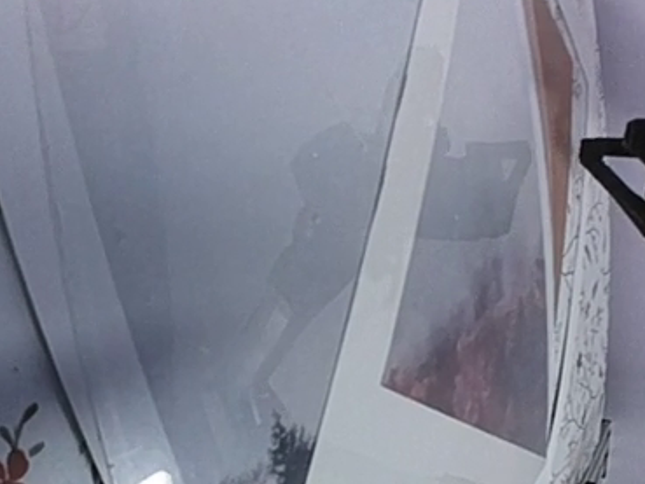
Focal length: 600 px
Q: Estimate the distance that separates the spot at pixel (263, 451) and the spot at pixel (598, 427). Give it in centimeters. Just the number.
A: 53.1
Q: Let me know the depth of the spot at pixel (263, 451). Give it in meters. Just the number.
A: 0.138
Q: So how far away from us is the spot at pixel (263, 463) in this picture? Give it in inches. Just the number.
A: 5.4
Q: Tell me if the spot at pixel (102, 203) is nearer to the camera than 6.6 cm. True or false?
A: False.
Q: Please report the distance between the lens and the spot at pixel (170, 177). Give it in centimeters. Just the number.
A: 11.6
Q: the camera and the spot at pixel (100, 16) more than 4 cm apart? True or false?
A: True.
